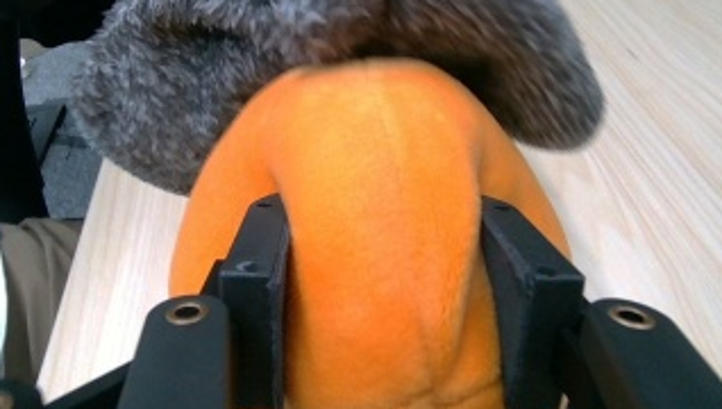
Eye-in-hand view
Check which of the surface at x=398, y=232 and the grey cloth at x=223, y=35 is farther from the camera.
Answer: The grey cloth at x=223, y=35
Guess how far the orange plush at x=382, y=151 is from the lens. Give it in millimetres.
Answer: 85mm
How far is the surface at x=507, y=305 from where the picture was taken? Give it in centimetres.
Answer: 8.0cm
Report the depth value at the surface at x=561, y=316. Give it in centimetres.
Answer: 7.5cm
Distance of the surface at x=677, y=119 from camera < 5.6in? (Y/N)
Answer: N
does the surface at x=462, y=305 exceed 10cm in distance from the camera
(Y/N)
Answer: N
